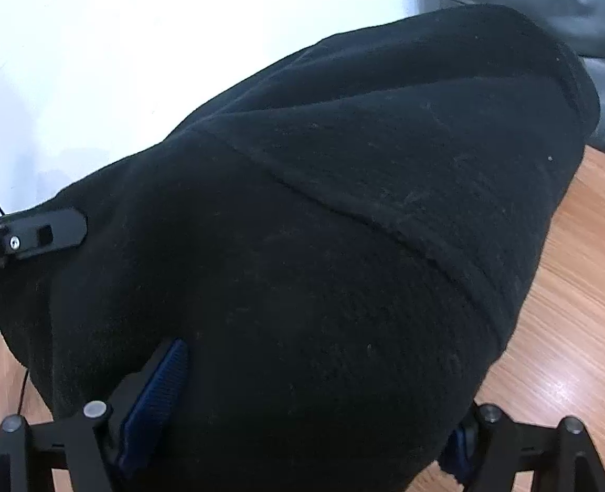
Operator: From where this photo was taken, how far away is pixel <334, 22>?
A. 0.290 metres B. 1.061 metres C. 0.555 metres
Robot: C
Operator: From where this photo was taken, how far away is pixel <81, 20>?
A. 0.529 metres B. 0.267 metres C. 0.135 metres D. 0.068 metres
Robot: B
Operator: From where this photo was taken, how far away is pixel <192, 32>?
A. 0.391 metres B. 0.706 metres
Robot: A
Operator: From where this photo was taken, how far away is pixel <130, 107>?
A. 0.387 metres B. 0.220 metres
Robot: A
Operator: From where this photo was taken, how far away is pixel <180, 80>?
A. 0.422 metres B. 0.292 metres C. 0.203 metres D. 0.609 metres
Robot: A
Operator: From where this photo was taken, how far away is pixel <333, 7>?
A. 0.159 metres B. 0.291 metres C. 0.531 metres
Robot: C
